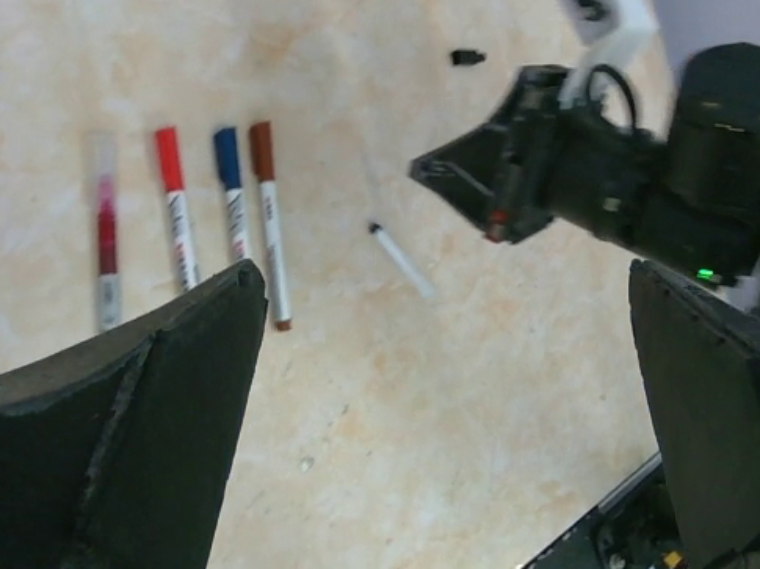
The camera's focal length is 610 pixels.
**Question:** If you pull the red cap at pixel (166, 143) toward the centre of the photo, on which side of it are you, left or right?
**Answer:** right

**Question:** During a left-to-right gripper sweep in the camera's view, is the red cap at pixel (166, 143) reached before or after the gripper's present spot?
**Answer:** before

